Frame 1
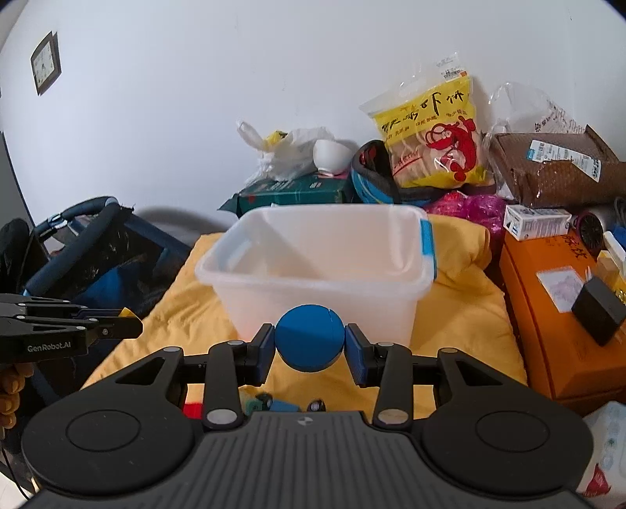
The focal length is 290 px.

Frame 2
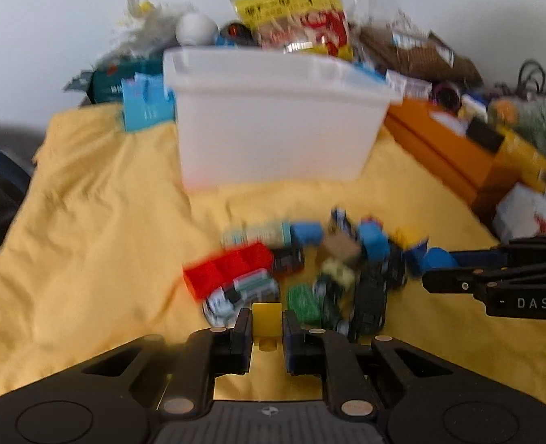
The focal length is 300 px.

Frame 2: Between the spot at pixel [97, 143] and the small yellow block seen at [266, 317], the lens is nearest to the small yellow block seen at [266, 317].
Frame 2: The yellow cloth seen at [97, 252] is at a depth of 24.9 cm.
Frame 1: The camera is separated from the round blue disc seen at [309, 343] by 13.1 cm.
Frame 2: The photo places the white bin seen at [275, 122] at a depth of 30.9 cm.
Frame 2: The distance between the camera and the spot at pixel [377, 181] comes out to 42.2 cm.
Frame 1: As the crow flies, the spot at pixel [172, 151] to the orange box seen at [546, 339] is 110.5 cm.
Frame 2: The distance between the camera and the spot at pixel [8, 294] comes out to 18.5 cm.
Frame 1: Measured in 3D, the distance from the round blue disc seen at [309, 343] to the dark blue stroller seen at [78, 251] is 63.7 cm.
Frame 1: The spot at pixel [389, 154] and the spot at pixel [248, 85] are 43.9 cm apart.
